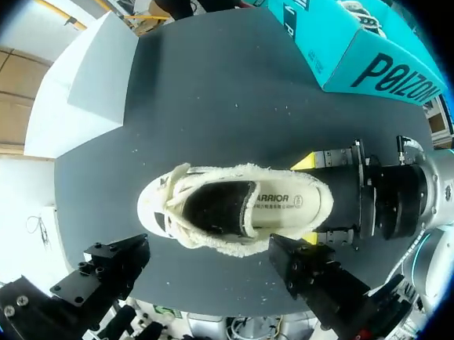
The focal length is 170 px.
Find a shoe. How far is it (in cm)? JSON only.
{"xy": [227, 210], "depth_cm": 16.2}
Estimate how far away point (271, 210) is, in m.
0.198
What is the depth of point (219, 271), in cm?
23.6
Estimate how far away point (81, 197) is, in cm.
32.5
